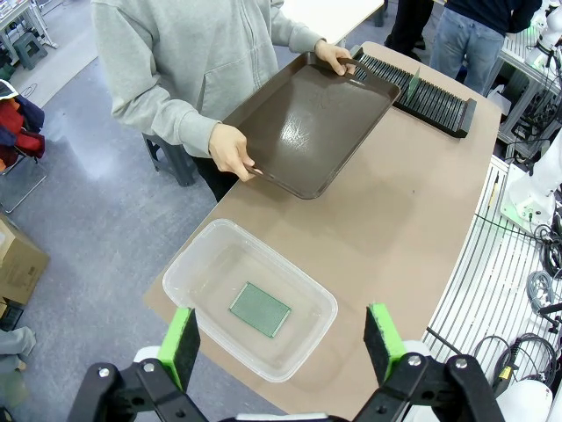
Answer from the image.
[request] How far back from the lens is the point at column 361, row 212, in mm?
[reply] About 778 millimeters.
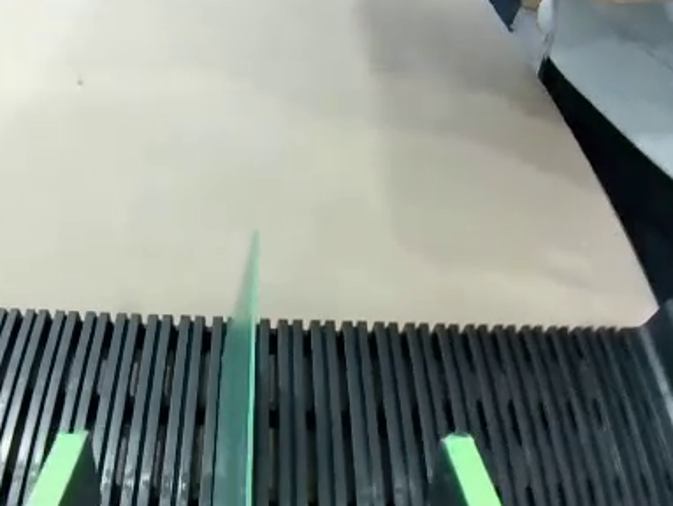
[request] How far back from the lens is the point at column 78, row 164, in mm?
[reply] About 402 millimeters.
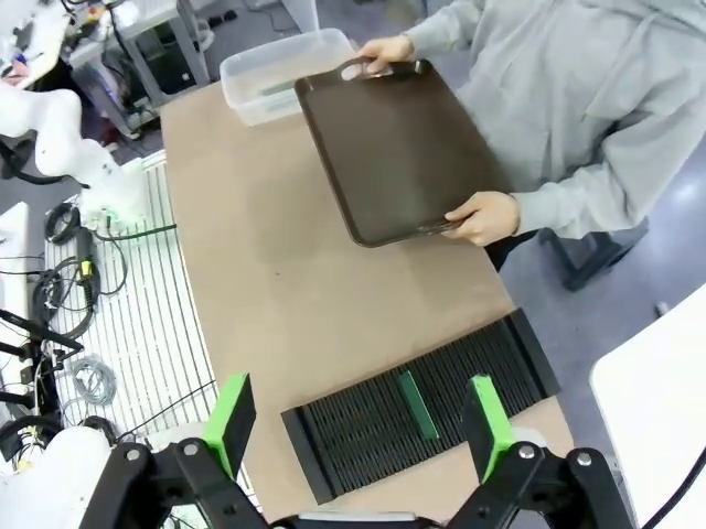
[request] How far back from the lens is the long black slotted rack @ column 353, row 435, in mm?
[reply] About 657 millimeters.
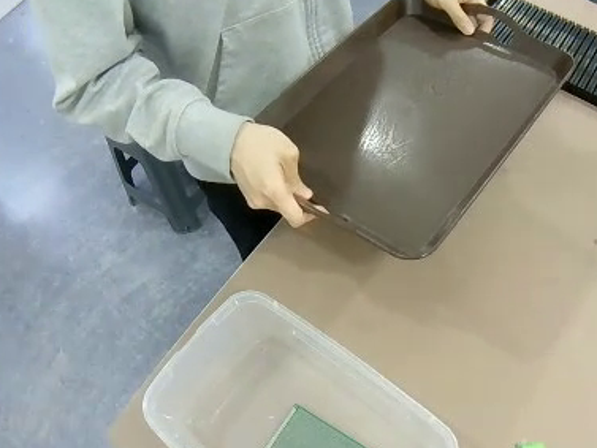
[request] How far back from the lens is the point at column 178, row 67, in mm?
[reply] About 728 millimeters.
